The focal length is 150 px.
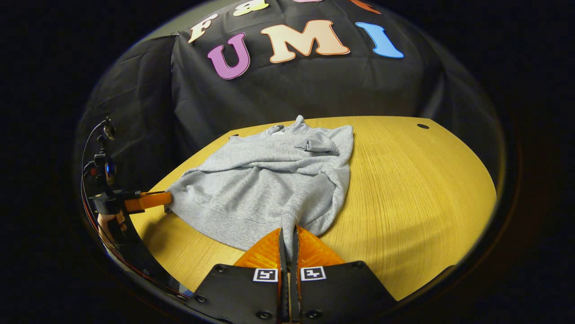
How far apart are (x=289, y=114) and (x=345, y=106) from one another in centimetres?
28.9

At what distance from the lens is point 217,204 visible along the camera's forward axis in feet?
0.77

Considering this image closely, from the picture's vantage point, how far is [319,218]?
0.580ft

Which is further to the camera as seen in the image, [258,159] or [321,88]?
[321,88]

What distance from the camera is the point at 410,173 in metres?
0.21

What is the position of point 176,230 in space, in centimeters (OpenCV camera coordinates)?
(-23.7, 15.6, 20.6)

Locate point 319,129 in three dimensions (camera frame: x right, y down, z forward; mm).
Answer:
(109, -141, 475)

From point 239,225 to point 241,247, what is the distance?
0.04 meters

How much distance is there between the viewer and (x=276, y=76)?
1.887 ft

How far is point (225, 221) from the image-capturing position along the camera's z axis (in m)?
0.21

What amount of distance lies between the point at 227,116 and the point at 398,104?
969 millimetres

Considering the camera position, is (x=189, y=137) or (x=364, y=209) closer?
(x=364, y=209)

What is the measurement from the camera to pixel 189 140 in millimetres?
876

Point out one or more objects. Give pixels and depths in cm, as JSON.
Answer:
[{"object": "sweatshirt", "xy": [269, 184], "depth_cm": 27.3}]

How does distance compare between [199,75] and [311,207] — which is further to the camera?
[199,75]

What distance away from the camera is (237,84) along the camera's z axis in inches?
25.41

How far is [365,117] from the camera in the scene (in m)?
0.56

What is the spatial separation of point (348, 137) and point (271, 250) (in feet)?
1.23
